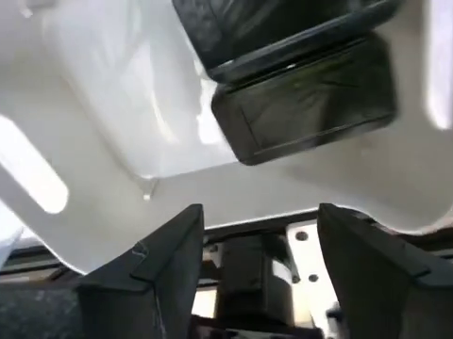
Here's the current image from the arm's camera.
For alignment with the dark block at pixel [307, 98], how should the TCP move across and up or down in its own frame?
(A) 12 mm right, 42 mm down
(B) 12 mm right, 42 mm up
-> (B) 12 mm right, 42 mm up
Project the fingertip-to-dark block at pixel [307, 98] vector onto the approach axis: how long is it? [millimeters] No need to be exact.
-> 5 mm
